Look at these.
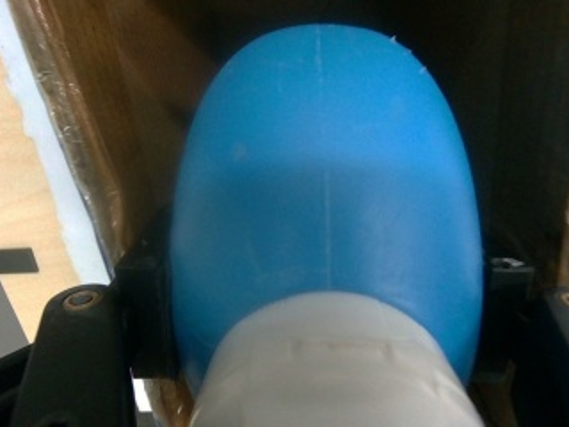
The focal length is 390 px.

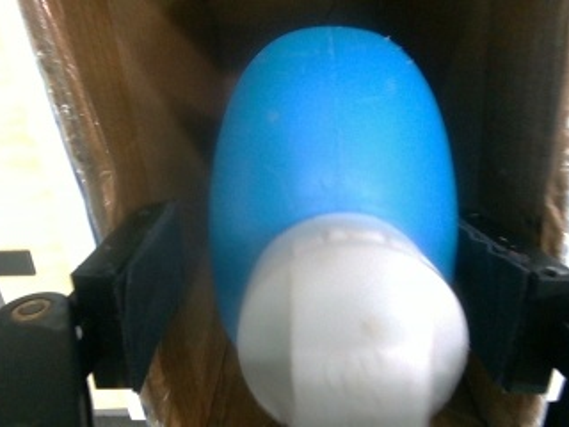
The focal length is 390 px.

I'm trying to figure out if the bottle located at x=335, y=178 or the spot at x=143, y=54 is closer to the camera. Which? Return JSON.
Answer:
{"result": "bottle located at x=335, y=178"}
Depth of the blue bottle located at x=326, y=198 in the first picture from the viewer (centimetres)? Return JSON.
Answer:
{"result_cm": 7}
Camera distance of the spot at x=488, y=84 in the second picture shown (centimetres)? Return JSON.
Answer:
{"result_cm": 10}
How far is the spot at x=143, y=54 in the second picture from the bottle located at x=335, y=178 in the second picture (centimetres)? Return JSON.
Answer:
{"result_cm": 8}
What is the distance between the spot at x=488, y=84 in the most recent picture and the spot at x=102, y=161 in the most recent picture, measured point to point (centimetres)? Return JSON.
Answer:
{"result_cm": 10}
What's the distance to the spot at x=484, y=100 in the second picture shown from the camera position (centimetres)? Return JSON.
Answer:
{"result_cm": 10}
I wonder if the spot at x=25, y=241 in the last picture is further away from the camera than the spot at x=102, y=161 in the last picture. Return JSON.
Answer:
{"result": true}
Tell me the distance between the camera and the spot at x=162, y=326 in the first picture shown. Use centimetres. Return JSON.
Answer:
{"result_cm": 8}
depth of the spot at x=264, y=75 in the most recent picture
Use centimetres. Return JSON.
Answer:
{"result_cm": 7}
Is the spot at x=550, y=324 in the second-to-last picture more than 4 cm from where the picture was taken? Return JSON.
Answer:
{"result": true}
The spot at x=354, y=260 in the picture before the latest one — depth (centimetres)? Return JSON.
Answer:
{"result_cm": 7}
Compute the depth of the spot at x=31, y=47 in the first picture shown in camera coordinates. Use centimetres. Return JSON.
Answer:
{"result_cm": 6}
